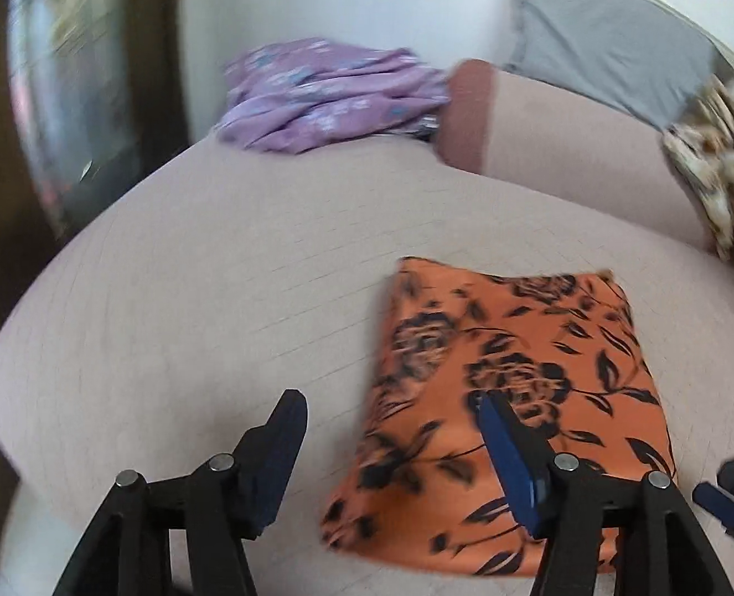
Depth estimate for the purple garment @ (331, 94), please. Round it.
59 centimetres, roughly.
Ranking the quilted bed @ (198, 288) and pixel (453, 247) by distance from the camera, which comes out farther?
I'd go with pixel (453, 247).
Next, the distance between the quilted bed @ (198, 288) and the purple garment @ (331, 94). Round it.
~47 centimetres
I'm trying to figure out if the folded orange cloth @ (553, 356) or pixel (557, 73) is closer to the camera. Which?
The folded orange cloth @ (553, 356), it seems.
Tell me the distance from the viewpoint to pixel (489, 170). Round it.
Somewhere near 63 centimetres.
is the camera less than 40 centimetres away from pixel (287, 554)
yes
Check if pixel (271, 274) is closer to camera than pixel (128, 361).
no
